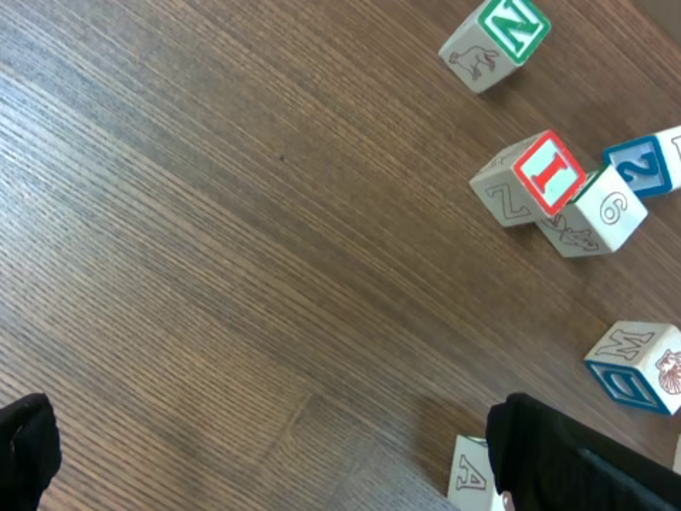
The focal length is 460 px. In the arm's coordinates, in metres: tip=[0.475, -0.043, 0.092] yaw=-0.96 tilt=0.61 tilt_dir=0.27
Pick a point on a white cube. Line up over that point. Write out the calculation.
White cube: pixel (589, 229)
Where the gripper would land: (221, 362)
Offset right in the picture ≈ 0.164 m
Offset up in the picture ≈ 0.061 m
Picture right, in the arm's axes = (cos(yaw), sin(yaw)) = (cos(-0.96), sin(-0.96)) = (0.574, -0.819)
Picture up, in the arm's axes = (-sin(yaw), cos(yaw)) = (0.819, 0.574)
Move = offset right * picture right + offset up * picture up = 0.164 * (0.574, -0.819) + 0.061 * (0.819, 0.574) = (0.144, -0.099) m
Goal = tip + move = (0.475, -0.043) + (0.144, -0.099) = (0.619, -0.142) m
Distance to move = sqrt(0.144^2 + (-0.099)^2) = 0.175 m
Lined up already (within 0.02 m)? 0.175 >= 0.02, so no
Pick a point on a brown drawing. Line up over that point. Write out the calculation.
Brown drawing: pixel (674, 364)
Where the gripper would land: (221, 362)
Offset right in the picture ≈ 0.204 m
Offset up in the picture ≈ 0.000 m
Picture right, in the arm's axes = (cos(yaw), sin(yaw)) = (cos(-0.96), sin(-0.96)) = (0.574, -0.819)
Picture up, in the arm's axes = (-sin(yaw), cos(yaw)) = (0.819, 0.574)
Move = offset right * picture right + offset up * picture up = 0.204 * (0.574, -0.819) + 0.000 * (0.819, 0.574) = (0.117, -0.167) m
Goal = tip + move = (0.475, -0.043) + (0.117, -0.167) = (0.592, -0.210) m
Distance to move = sqrt(0.117^2 + (-0.167)^2) = 0.204 m
Lined up already (within 0.02 m)? 0.204 >= 0.02, so no
